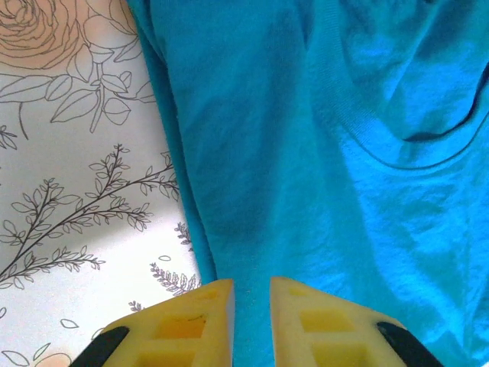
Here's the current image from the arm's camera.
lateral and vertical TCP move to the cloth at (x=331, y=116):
Right: 35 millimeters, up: 41 millimeters
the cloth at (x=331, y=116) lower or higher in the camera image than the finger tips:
Higher
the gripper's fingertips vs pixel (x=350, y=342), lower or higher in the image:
Higher
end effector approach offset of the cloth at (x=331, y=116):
62 millimeters
